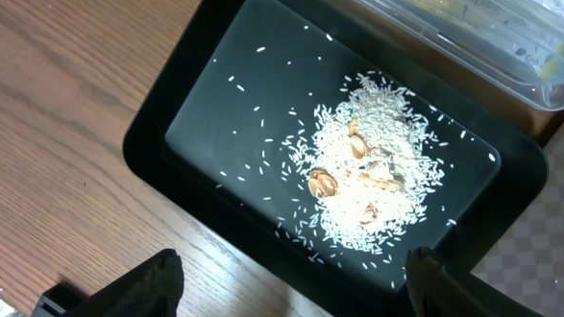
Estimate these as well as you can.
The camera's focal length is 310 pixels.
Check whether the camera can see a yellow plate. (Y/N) N.
Based on this photo, what's the distance between the black tray at (174, 145) and the point at (402, 204)? 0.205m.
